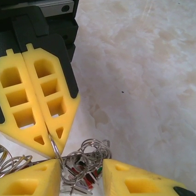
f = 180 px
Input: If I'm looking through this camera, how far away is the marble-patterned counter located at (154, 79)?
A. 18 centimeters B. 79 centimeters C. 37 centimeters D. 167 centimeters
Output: C
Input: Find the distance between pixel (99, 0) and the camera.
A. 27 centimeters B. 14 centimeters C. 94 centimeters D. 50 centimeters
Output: D
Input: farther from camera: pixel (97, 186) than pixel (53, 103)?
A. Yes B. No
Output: A
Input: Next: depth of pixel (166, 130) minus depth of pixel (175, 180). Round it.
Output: 4 centimeters.
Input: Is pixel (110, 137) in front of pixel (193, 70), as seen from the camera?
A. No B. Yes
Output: B
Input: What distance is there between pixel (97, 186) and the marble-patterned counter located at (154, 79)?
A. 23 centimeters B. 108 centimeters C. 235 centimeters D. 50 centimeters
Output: A
